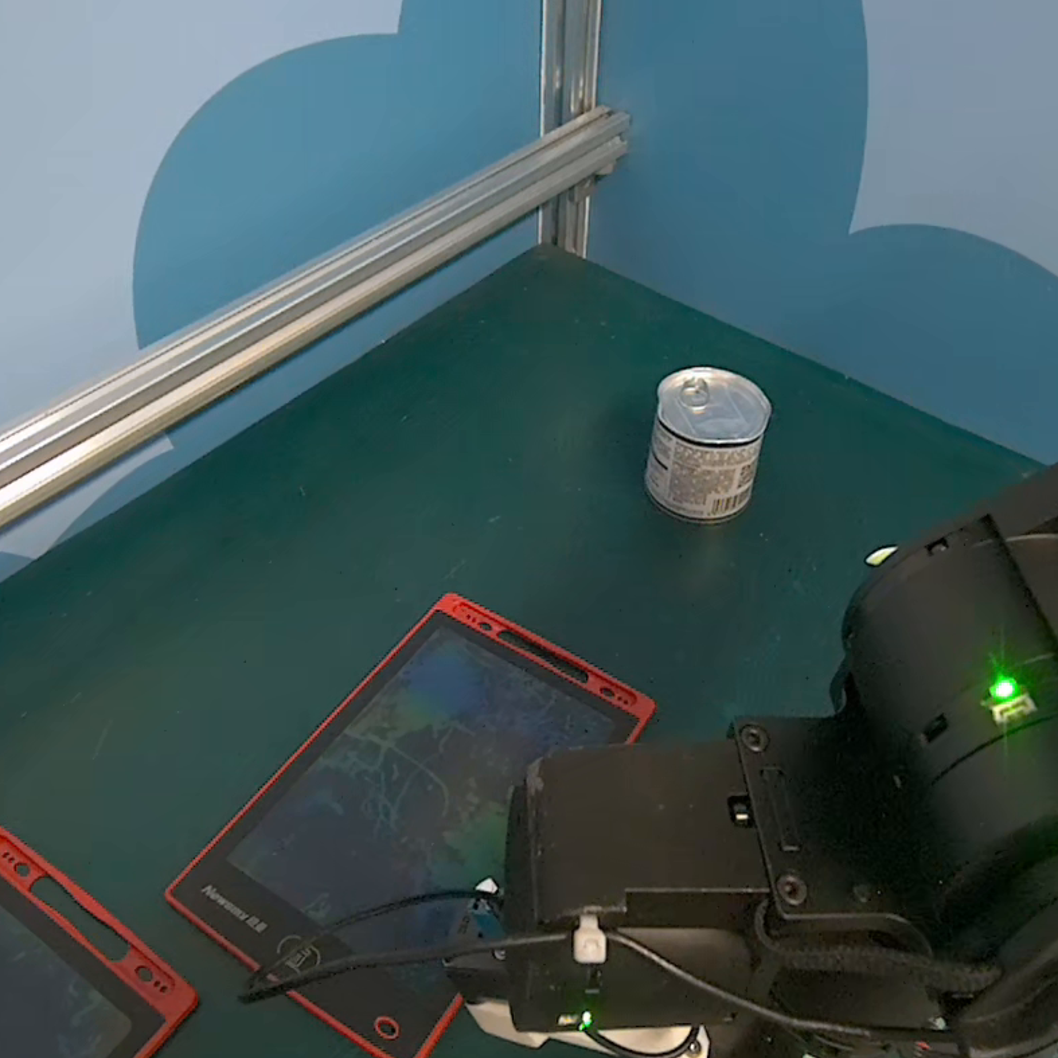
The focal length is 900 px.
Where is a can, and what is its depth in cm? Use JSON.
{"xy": [711, 410], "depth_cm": 56.3}
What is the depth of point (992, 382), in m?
0.683
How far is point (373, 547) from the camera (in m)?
0.552
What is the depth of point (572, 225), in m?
0.796
